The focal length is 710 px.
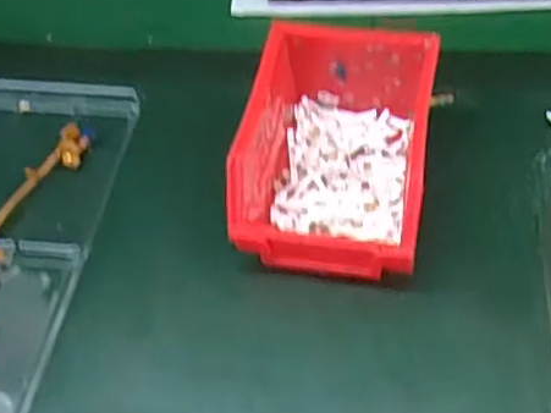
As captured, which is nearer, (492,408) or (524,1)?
(492,408)

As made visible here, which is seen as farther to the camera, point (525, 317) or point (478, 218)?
point (478, 218)

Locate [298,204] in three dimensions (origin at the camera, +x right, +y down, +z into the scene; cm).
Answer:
(1.5, -0.1, 45.2)

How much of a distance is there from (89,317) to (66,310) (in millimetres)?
17

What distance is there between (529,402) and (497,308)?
0.057 m

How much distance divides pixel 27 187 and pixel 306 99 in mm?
193

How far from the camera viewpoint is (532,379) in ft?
1.208

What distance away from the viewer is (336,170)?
0.467m

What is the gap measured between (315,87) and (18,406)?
0.269 m

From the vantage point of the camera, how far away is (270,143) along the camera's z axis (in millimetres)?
445

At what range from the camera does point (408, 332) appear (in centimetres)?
39.0

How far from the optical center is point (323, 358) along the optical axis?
38.1 cm

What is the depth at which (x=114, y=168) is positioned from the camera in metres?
0.491

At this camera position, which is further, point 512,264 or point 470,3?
point 470,3

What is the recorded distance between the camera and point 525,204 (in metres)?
0.441

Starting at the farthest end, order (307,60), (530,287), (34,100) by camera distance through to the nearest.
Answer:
1. (34,100)
2. (307,60)
3. (530,287)

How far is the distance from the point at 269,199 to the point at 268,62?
0.276ft

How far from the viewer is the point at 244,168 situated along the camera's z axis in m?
0.404

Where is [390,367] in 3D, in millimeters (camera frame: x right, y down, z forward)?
(61, 86, 376)

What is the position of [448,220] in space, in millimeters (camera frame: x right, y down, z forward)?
(108, 9, 438)

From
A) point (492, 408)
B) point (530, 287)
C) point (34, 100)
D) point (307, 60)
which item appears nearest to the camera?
point (492, 408)

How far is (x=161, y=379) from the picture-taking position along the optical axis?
15.21 inches

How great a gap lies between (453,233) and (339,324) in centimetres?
9.6
